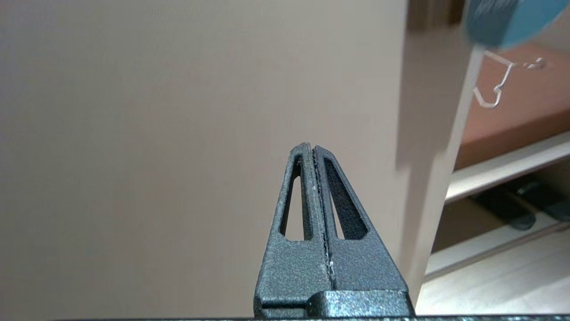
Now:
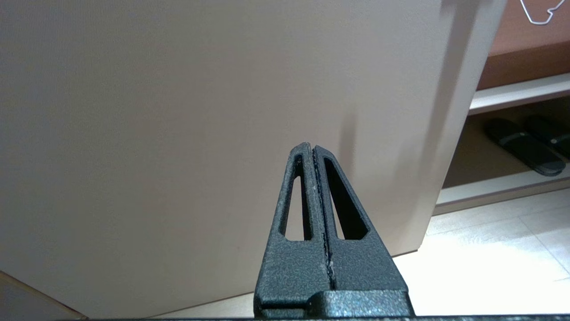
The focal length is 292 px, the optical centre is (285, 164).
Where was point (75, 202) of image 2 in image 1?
out of view
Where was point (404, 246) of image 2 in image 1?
out of view
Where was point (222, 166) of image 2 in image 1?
out of view
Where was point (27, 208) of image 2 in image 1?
out of view
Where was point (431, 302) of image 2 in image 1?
out of view
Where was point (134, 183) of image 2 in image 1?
out of view
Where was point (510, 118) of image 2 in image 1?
hidden
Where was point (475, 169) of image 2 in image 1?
[452, 228]
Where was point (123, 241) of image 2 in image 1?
out of view
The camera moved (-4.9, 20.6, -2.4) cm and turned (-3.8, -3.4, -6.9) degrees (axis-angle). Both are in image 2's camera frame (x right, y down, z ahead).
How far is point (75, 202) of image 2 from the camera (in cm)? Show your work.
Same point in image 1: out of view, so can't triangulate
Depth ≈ 50.5 cm
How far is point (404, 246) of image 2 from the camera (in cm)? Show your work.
Same point in image 1: out of view, so can't triangulate
Depth ≈ 84.3 cm
